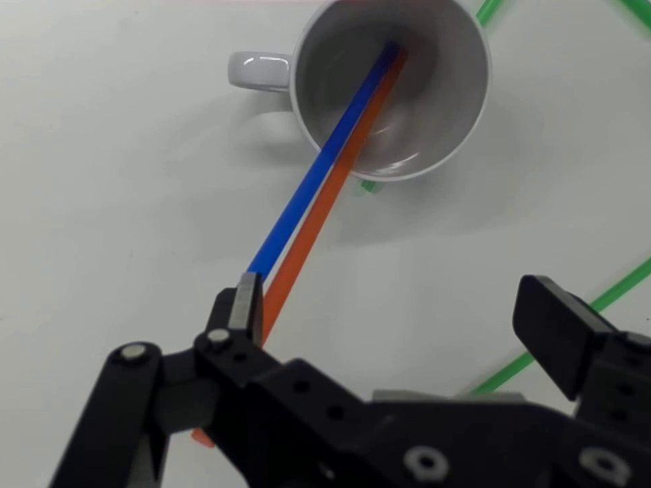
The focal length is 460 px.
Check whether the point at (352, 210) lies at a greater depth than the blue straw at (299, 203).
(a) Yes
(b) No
(a) Yes

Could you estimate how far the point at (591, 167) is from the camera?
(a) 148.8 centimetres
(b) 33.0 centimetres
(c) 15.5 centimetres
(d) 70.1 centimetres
(b) 33.0 centimetres

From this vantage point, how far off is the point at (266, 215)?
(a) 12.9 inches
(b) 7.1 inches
(a) 12.9 inches

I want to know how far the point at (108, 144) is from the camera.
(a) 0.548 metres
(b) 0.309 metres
(b) 0.309 metres

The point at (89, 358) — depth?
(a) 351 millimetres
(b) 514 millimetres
(a) 351 millimetres

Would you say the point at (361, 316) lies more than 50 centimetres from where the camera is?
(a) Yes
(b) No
(b) No

